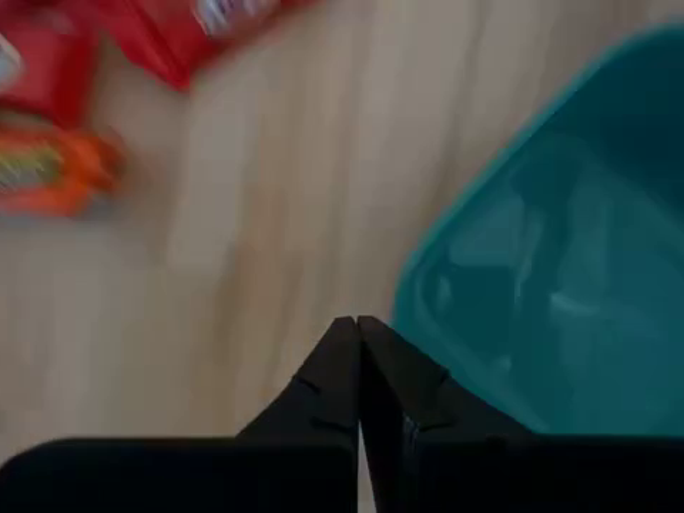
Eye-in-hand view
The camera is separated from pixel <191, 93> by 156 mm.
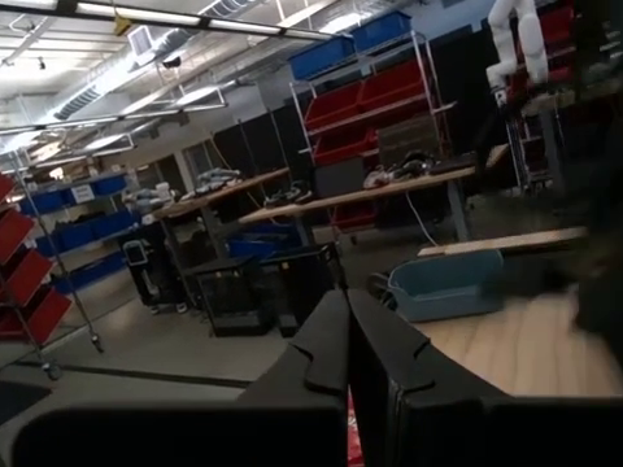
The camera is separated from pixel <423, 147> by 3026 mm.
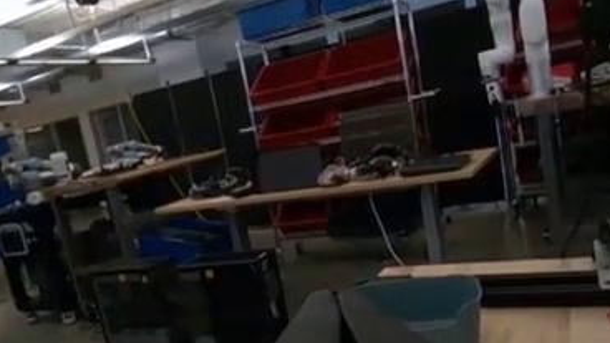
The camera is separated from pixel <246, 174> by 3351 mm.
